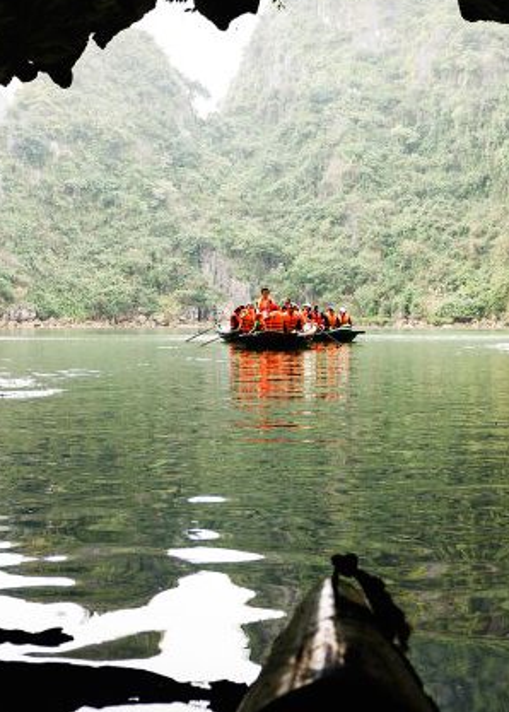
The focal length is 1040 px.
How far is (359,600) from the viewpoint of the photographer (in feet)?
11.8

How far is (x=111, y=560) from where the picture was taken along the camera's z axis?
251 inches

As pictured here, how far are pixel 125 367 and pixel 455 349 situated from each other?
17.4 m

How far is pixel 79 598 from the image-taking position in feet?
18.1

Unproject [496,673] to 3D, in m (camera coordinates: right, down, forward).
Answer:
(0.96, 1.25, 4.18)

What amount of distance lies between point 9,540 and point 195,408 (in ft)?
28.6

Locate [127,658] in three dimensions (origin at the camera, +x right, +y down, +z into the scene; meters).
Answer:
(-0.53, 1.26, 4.47)

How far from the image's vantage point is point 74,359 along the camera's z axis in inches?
1274

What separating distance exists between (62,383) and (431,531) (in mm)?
15010

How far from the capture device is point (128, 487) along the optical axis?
29.5 ft

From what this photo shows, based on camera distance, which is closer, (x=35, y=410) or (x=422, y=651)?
(x=422, y=651)

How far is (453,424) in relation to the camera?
44.0ft

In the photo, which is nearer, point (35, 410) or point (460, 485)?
point (460, 485)

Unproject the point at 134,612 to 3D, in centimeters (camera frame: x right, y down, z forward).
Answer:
(-59, 126, 523)

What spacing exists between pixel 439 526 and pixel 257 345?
2644cm

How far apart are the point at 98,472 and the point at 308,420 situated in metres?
4.55

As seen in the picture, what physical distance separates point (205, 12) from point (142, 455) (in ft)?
17.1

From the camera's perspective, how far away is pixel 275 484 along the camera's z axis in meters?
9.03

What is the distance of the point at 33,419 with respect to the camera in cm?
1422

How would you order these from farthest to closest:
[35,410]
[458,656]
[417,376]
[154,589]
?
[417,376]
[35,410]
[154,589]
[458,656]

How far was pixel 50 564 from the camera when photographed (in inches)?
248

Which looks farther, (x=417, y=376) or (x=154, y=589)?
(x=417, y=376)

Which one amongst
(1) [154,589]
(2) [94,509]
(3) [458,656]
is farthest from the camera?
(2) [94,509]
